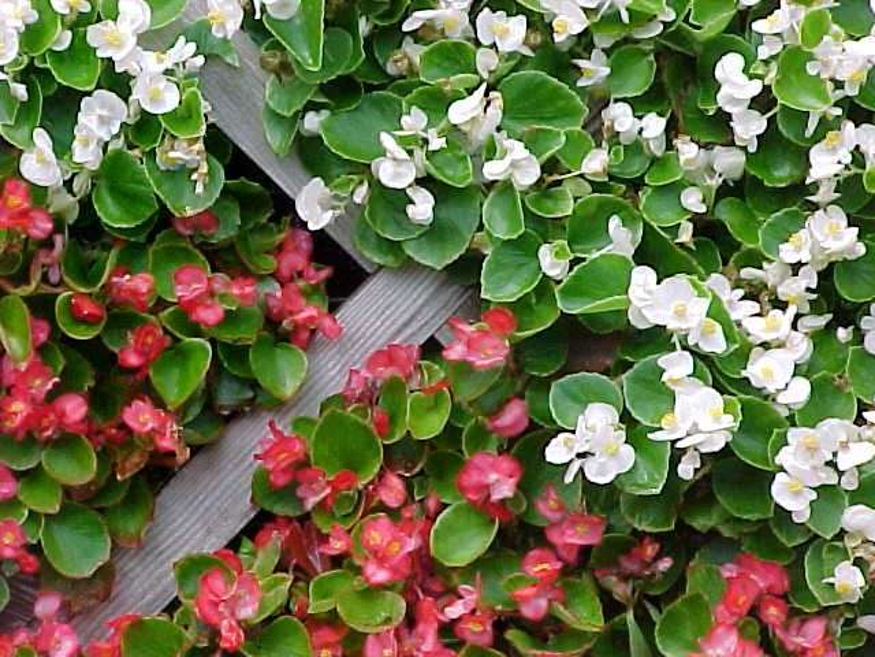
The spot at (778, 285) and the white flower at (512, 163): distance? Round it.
0.2 meters.
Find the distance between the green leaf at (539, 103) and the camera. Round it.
1.5 meters.
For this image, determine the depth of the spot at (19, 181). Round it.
1.4 meters.
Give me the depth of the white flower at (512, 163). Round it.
1.4 meters.
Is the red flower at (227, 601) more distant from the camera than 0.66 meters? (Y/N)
Y.
